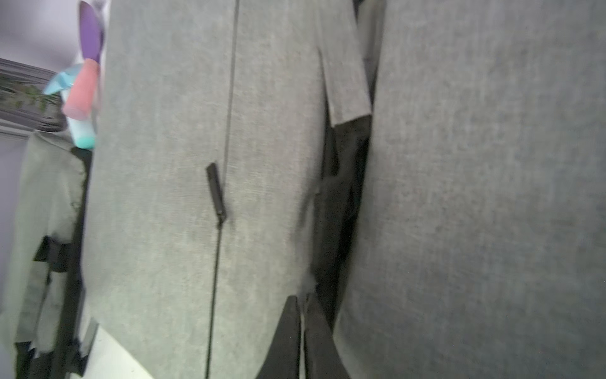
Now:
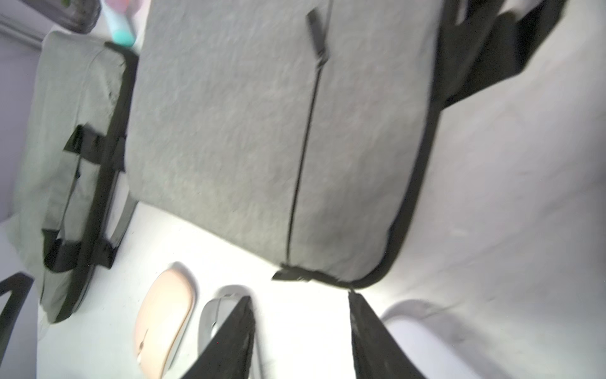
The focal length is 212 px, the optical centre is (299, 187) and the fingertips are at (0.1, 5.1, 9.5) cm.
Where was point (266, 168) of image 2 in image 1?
[183, 326]
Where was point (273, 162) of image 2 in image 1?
[188, 321]
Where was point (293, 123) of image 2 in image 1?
[201, 282]
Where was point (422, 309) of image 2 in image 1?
out of view
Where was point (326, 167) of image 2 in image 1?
[232, 340]
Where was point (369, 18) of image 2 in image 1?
[261, 175]
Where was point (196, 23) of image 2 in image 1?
[126, 154]
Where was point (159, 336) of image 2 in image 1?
out of view
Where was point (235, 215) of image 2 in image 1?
[162, 370]
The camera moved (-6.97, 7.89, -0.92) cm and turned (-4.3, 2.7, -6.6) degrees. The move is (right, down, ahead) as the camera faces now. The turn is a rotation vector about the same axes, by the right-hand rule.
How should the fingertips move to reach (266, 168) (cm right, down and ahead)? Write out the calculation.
In image 1: (183, 326)
Lens distortion: small, but non-square pixels can throw off triangulation
Depth by eye ≈ 15.3 cm
Right of the camera = (x − centre x) × depth / focal length = (266 − 299) × 15.3 / 212 = -2.4 cm
Down from the camera = (y − centre y) × depth / focal length = (168 − 187) × 15.3 / 212 = -1.4 cm
From the fingertips = (right, down, depth) − fingertips = (-2.4, -1.4, 15.3) − (0.1, 5.1, 9.5) = (-2.5, -6.5, 5.8) cm
Between the fingers? no
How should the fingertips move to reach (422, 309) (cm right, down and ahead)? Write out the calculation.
In image 1: out of view, so can't triangulate
Depth by eye ≈ 13.3 cm
Right of the camera ≈ 7.7 cm
Down from the camera ≈ 7.2 cm
From the fingertips = (right, down, depth) − fingertips = (7.7, 7.2, 13.3) − (0.1, 5.1, 9.5) = (7.6, 2.1, 3.8) cm
Between the fingers? no
